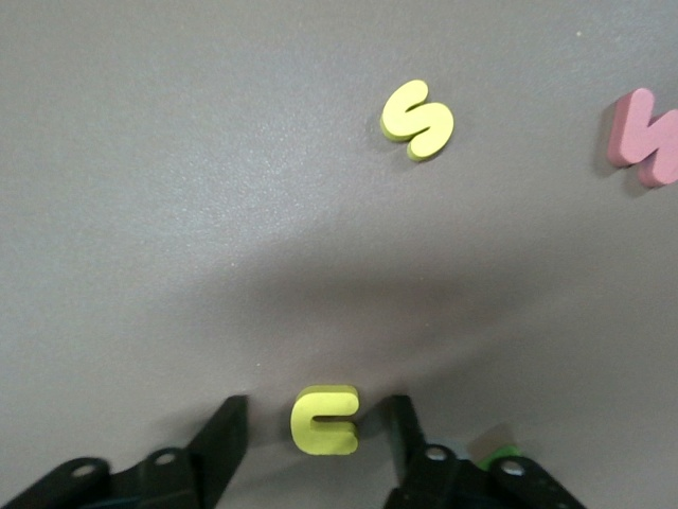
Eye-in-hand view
How far off is the pink letter from whoever took this picture? If something is missing from the image, reply "none". 14.0 cm.
